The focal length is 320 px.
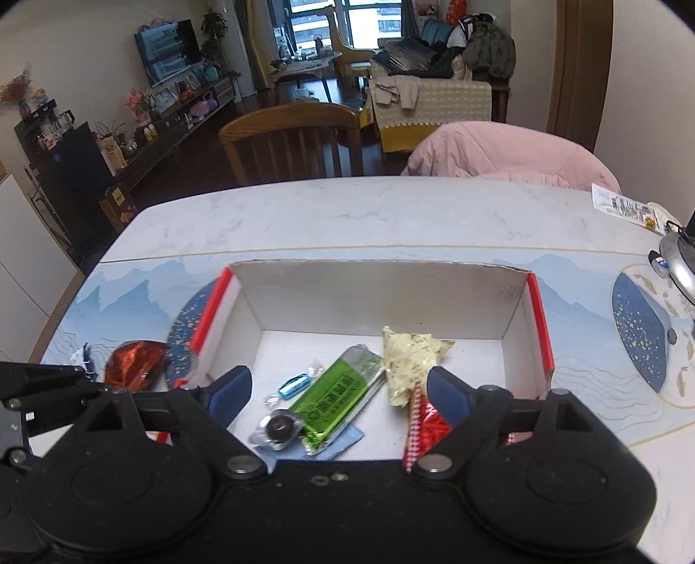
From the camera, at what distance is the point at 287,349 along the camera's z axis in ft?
1.147

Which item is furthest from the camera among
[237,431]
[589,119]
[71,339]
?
[589,119]

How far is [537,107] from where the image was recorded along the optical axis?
1.472 meters

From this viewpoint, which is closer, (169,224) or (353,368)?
(353,368)

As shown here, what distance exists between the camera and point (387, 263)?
0.876 feet

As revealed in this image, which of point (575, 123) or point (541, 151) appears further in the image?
point (575, 123)

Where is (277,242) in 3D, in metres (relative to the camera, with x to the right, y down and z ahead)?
(-0.095, -0.080, 0.472)

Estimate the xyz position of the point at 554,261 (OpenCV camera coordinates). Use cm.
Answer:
(29.2, -4.7, 37.5)

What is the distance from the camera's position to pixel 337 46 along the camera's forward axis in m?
3.337

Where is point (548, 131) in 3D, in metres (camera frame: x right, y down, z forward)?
(1.333, -1.058, 1.573)

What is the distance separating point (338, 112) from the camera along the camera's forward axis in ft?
2.653

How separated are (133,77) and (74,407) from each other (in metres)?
3.561

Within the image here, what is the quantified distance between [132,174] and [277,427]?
107.31 inches

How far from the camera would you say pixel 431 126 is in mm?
1636

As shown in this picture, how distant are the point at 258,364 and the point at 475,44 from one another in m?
1.960

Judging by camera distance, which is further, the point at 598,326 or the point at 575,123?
the point at 575,123

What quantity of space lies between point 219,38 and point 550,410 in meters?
4.785

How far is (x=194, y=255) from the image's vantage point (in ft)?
1.595

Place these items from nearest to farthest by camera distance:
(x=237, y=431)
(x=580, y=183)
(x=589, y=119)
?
(x=237, y=431), (x=580, y=183), (x=589, y=119)

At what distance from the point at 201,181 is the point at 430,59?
194.6 centimetres

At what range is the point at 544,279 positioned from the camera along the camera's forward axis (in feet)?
1.176

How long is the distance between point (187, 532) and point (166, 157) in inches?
134.18

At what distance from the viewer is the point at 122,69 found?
1971mm
